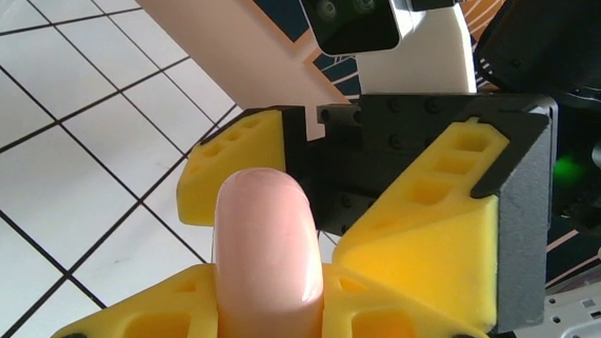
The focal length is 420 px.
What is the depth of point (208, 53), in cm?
69.6
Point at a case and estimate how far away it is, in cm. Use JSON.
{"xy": [266, 260], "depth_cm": 7.2}
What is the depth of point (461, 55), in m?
0.160
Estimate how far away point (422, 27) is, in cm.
16.2
